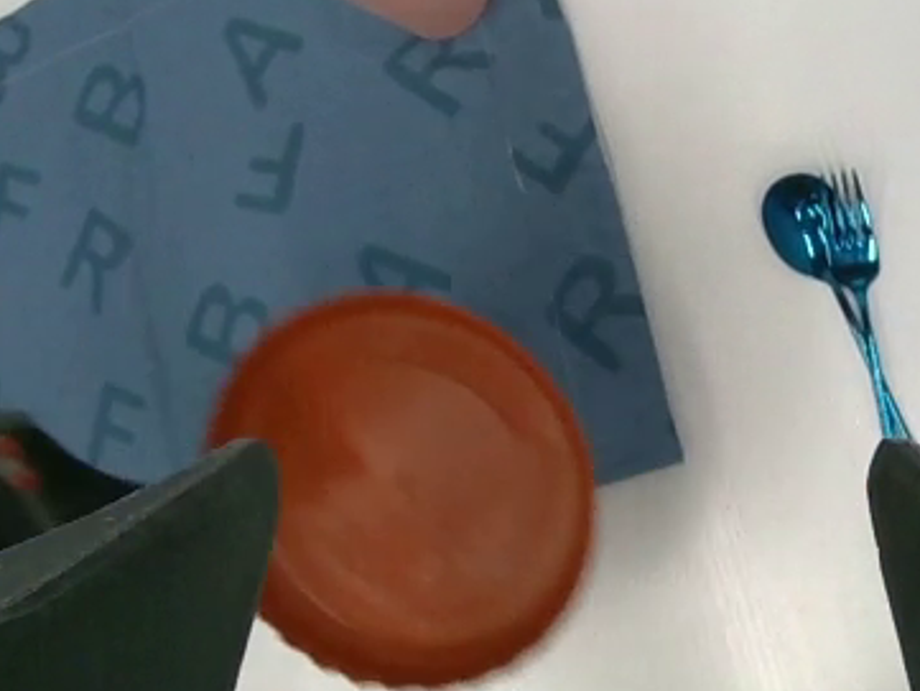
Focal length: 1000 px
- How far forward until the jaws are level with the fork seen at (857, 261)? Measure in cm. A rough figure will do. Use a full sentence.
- The fork seen at (857, 261) lies ahead of the gripper tips, along the gripper axis, by 26 centimeters.
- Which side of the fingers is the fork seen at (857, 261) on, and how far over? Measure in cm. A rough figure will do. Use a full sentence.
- The sideways correction needed to align the end effector with the fork seen at (857, 261) is 13 centimeters to the right.
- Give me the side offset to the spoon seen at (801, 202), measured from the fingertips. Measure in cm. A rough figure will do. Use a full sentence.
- Taken left-right from the claw, the spoon seen at (801, 202) is located 11 centimeters to the right.
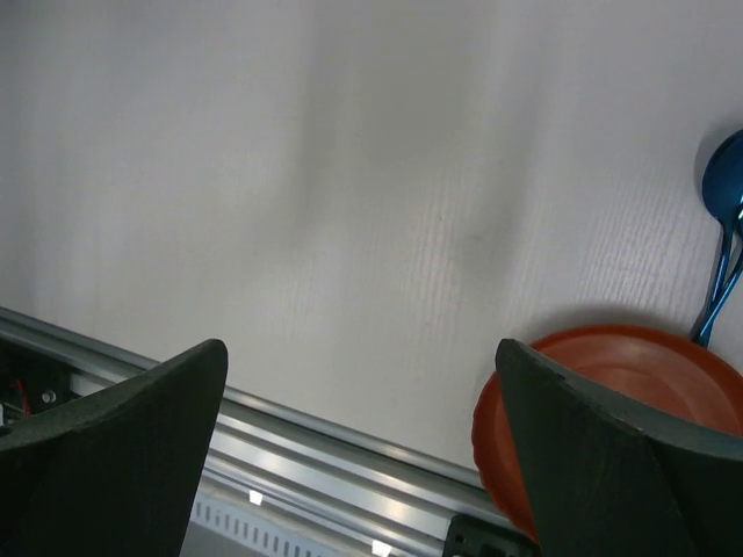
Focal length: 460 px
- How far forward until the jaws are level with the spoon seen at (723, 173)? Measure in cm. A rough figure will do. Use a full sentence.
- The spoon seen at (723, 173) lies ahead of the gripper tips, along the gripper axis, by 12 centimeters.
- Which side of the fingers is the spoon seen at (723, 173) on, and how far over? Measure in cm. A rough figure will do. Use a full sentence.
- The sideways correction needed to align the end effector with the spoon seen at (723, 173) is 19 centimeters to the right.
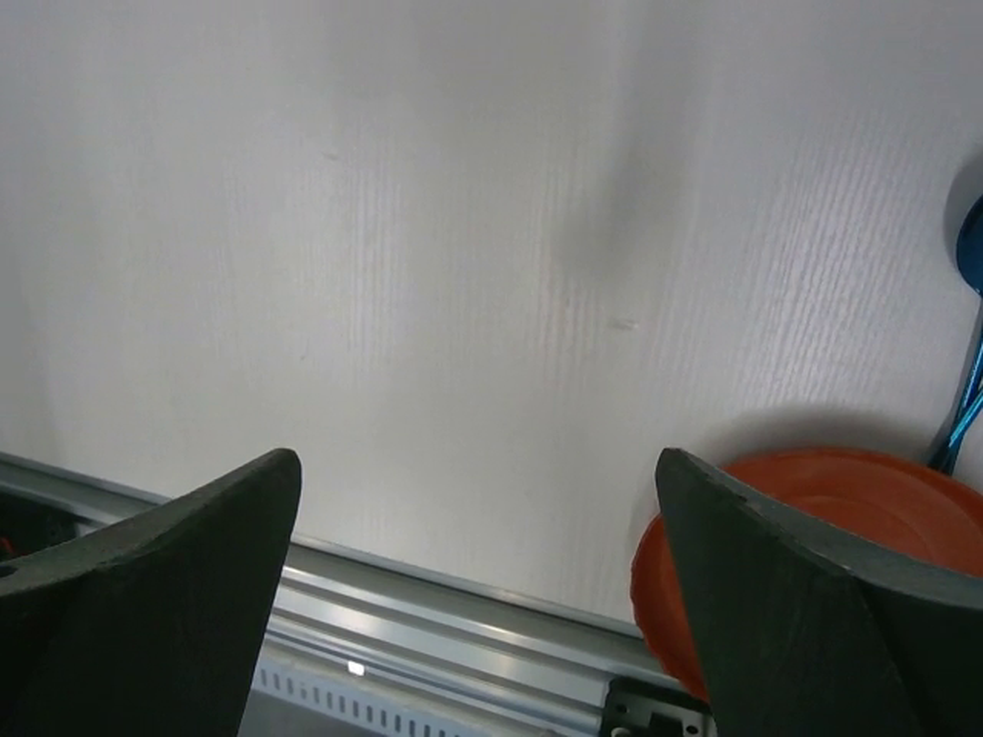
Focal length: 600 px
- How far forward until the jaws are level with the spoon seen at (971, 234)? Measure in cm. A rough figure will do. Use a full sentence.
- The spoon seen at (971, 234) lies ahead of the gripper tips, along the gripper axis, by 10 centimeters.
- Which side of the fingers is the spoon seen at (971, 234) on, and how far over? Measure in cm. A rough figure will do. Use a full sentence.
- The sideways correction needed to align the end effector with the spoon seen at (971, 234) is 18 centimeters to the right.
